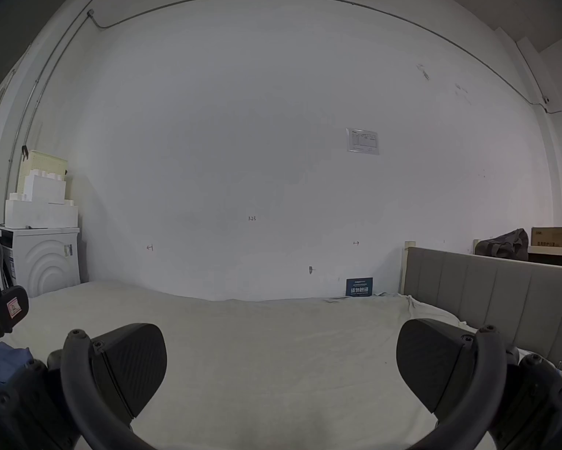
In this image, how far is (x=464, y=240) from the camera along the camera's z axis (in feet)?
4.051

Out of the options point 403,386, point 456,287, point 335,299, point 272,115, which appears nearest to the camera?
point 403,386

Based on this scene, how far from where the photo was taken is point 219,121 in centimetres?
115.4

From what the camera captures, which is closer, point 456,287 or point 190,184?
point 456,287

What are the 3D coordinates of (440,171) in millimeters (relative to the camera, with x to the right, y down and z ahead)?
(1192, -396, 1226)

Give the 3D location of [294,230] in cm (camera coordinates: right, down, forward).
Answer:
(7.3, 3.1, 117.3)

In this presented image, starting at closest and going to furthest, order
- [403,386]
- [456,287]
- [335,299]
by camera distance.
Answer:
[403,386] < [456,287] < [335,299]

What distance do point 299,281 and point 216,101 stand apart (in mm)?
1229

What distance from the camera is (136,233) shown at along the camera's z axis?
1130 millimetres

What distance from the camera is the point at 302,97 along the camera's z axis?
46.35 inches

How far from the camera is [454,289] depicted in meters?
0.673

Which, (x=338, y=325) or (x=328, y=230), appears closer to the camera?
(x=338, y=325)

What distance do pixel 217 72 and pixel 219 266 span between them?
1286 mm

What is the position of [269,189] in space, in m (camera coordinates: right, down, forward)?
(-0.064, -0.199, 1.169)

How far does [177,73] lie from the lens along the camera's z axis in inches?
44.67

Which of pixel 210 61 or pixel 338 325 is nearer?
pixel 338 325

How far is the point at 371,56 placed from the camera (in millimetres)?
1201

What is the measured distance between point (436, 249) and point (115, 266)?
2243 millimetres

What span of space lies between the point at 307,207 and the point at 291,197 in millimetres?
106

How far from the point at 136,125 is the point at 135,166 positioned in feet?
1.039

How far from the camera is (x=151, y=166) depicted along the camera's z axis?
1135mm

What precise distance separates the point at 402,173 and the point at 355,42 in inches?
45.73

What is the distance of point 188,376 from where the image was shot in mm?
436
